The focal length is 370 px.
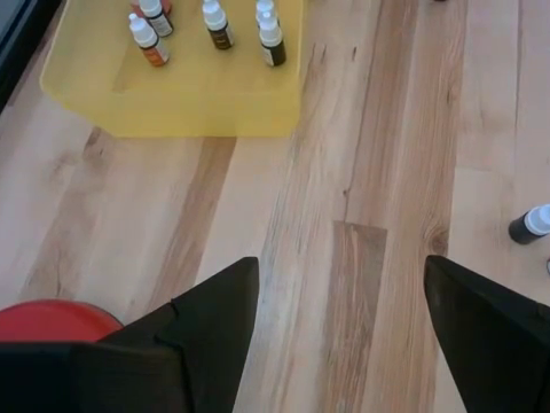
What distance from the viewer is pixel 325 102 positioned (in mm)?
309

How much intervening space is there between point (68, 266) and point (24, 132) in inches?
5.45

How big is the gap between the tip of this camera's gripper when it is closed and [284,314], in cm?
15.8

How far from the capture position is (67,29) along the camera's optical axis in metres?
0.31

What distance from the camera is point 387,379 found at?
9.07 inches

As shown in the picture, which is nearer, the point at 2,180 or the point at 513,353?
the point at 513,353

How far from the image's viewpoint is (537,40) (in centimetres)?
29.7

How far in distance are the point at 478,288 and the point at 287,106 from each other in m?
0.21

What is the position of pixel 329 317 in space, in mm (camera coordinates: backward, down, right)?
(-250, 75, 38)

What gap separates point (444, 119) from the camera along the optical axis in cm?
28.6

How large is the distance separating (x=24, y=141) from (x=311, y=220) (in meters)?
0.26

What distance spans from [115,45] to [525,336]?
15.82 inches

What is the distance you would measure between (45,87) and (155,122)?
77 mm

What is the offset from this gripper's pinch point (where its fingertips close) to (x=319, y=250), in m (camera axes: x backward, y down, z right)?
(-0.159, 0.012, 0.012)

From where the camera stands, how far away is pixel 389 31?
325 millimetres

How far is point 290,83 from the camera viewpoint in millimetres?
321

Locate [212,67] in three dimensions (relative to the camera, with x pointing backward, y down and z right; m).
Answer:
(-0.341, -0.125, -0.055)

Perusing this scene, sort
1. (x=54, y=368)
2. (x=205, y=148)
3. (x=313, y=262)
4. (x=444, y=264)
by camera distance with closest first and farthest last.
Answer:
(x=54, y=368) → (x=444, y=264) → (x=313, y=262) → (x=205, y=148)

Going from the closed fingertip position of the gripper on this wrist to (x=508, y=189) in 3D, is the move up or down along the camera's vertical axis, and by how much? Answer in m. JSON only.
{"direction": "up", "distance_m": 0.033}

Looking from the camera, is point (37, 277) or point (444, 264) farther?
point (37, 277)

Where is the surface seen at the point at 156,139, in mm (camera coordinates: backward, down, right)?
(-324, -56, -99)

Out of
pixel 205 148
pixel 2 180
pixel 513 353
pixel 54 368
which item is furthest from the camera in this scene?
pixel 2 180

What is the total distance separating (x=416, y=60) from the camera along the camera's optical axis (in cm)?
30.9

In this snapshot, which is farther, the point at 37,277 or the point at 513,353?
the point at 37,277

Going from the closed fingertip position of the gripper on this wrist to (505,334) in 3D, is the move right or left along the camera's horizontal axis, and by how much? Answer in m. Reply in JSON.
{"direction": "right", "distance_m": 0.022}

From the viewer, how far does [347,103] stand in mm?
305

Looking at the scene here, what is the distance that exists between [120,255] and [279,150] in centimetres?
14.5
